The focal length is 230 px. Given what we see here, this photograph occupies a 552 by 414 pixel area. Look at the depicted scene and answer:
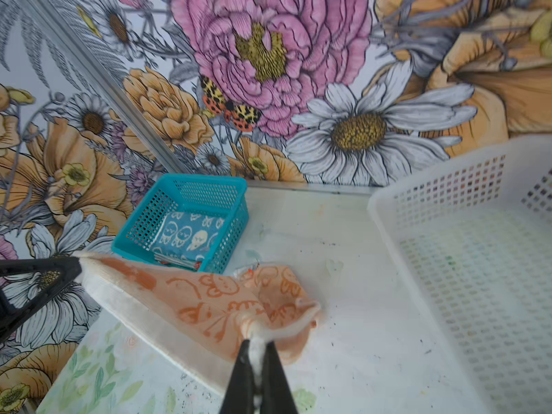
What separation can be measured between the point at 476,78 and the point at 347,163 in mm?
241

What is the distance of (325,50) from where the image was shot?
1.270 ft

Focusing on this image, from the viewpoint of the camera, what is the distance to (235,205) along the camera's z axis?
51.5 cm

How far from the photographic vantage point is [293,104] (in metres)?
0.482

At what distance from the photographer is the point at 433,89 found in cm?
37.5

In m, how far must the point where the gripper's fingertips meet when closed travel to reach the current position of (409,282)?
0.288

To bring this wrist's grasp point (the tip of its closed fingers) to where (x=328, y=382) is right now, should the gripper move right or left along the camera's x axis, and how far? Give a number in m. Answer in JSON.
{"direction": "right", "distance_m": 0.090}

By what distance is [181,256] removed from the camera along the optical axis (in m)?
0.566

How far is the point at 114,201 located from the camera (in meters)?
0.679

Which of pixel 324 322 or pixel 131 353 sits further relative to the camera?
pixel 131 353

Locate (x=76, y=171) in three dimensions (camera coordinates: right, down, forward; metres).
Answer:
(-0.534, -0.089, 0.585)

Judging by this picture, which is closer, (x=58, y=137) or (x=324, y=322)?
(x=324, y=322)

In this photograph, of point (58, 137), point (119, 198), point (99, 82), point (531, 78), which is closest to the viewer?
point (531, 78)

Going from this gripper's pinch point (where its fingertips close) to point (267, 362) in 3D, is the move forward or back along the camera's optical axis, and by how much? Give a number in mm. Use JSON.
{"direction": "back", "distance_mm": 17}

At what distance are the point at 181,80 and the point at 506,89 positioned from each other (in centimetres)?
58.3

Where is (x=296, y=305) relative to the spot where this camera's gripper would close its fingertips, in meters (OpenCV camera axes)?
(0.044, 0.109, 0.317)

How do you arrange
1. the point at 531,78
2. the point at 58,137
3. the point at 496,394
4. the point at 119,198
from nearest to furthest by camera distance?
the point at 496,394 < the point at 531,78 < the point at 58,137 < the point at 119,198

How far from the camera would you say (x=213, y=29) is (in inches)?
16.76

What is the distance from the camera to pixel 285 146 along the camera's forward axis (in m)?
0.585

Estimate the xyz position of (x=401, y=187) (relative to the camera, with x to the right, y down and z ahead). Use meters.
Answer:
(0.204, -0.029, 0.400)

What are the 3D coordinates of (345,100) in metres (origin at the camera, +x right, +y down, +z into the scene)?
(0.123, -0.178, 0.438)

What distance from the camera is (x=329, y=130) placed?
0.499 meters

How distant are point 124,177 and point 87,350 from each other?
0.458 meters

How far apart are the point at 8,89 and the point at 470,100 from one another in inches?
33.82

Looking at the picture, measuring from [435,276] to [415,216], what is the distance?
9.9 centimetres

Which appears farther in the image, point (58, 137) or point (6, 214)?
point (58, 137)

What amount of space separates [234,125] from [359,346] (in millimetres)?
518
